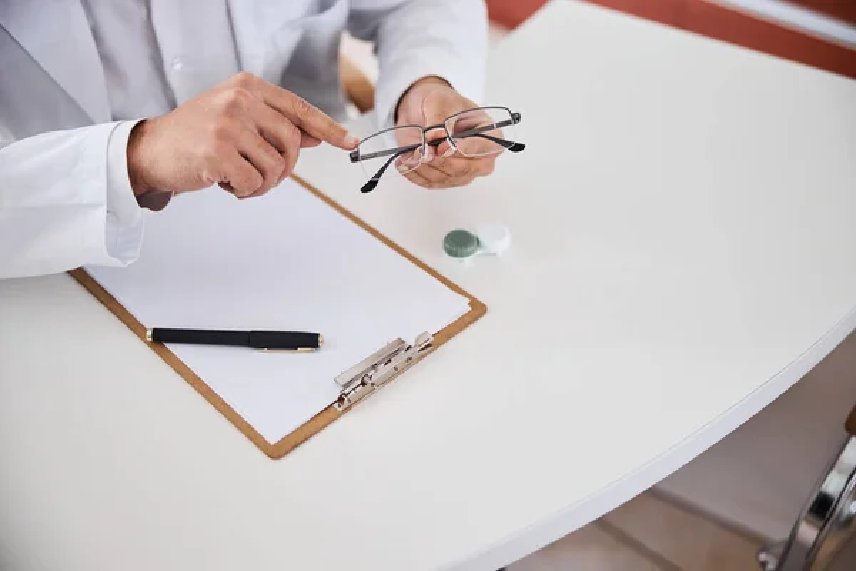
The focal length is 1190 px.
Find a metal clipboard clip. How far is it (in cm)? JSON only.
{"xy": [380, 370], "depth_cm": 88.4}
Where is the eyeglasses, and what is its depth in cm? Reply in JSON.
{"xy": [418, 142], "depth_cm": 99.0}
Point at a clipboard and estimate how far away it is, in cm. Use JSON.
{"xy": [347, 379], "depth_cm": 87.4}
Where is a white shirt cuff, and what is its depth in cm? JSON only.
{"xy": [121, 200], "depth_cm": 92.4}
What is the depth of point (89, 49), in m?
1.089
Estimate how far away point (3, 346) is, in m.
0.912
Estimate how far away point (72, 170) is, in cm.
91.5
